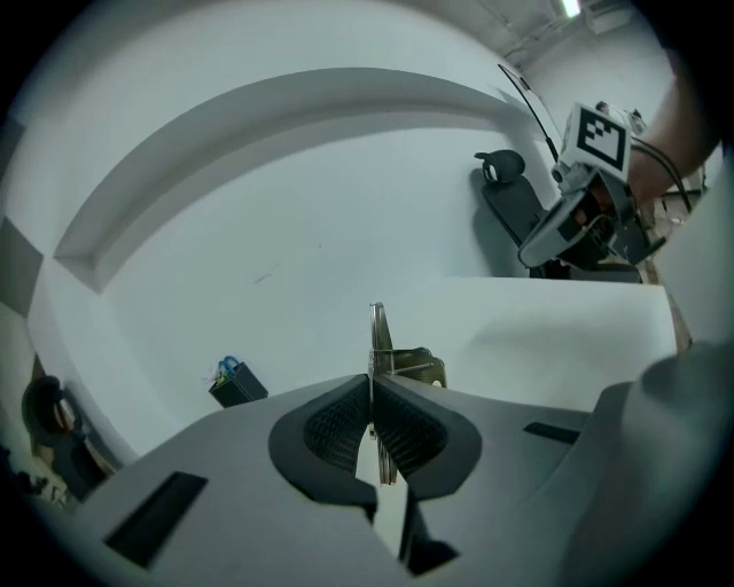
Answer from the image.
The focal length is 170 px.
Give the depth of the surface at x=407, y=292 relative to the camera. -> 587 mm.
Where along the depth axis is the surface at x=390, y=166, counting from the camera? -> 541 mm.
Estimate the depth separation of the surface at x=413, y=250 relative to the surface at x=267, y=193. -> 171 mm.
